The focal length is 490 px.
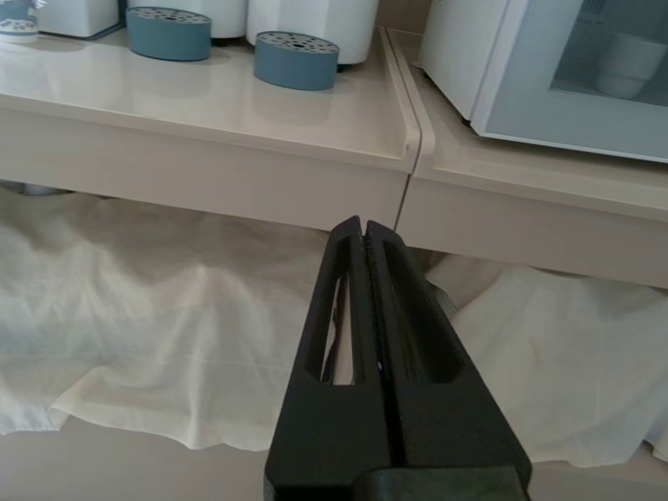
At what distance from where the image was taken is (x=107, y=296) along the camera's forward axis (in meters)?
0.77

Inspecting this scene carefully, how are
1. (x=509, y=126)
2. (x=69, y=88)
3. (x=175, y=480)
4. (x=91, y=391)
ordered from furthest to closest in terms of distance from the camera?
(x=175, y=480) > (x=91, y=391) > (x=509, y=126) > (x=69, y=88)

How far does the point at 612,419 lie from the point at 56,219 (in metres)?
0.98

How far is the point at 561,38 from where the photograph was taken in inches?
21.49

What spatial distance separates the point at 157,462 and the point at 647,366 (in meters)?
0.83

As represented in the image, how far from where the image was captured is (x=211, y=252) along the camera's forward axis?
78.6cm

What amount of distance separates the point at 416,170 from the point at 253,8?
1.420ft

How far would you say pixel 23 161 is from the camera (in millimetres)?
545

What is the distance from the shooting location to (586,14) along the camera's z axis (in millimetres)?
537

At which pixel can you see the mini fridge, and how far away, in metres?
(457,46), 0.695 metres

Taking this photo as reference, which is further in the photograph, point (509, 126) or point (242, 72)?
point (242, 72)

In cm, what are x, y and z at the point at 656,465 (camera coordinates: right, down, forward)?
(56.8, 37.8, 87.5)

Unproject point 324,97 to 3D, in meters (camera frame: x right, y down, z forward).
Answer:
(-0.012, -0.203, 0.661)

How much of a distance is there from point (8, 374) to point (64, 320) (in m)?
0.13

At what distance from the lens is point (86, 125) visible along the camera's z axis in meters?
0.52

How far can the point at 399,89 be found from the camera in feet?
2.17

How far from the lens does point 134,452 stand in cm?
84.5

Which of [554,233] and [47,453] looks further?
[47,453]
